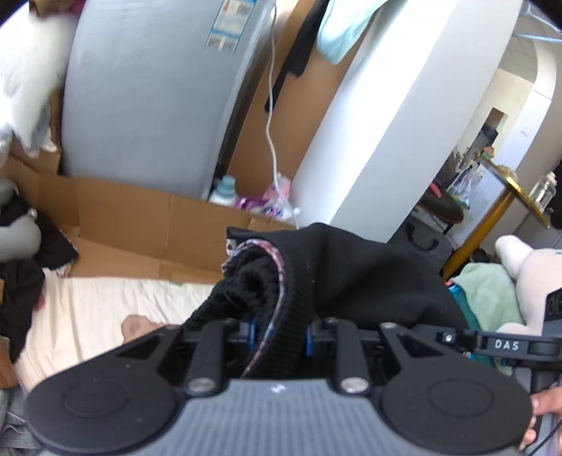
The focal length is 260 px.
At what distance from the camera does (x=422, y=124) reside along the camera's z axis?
1.609 feet

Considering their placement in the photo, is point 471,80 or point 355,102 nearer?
point 471,80

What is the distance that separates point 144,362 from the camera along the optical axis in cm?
6.3

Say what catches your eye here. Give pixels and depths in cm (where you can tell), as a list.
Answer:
- grey appliance [148,91]: 42.6 cm
- cream bear-print bedsheet [98,308]: 48.8 cm
- gold-edged table [509,186]
- black knit garment [351,277]
- white plush toy [527,273]
- pale green cloth [492,298]: 46.3 cm

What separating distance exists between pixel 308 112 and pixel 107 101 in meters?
0.589

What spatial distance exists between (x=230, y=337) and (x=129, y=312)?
1.858 feet

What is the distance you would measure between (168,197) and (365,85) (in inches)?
23.33

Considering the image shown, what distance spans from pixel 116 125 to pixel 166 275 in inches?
16.62

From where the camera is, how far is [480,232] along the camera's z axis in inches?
39.25

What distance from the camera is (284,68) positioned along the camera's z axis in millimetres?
604

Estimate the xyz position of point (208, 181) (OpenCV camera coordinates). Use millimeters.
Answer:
(-190, -170, 648)

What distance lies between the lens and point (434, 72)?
0.391m

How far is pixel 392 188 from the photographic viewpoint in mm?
612

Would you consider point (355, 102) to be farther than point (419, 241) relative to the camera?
No

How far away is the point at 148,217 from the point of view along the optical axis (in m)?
0.611

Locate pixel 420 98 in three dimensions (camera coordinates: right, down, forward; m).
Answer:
(0.313, -0.329, 0.442)

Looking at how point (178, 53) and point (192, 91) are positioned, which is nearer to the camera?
point (178, 53)

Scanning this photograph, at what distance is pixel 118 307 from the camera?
0.521 meters
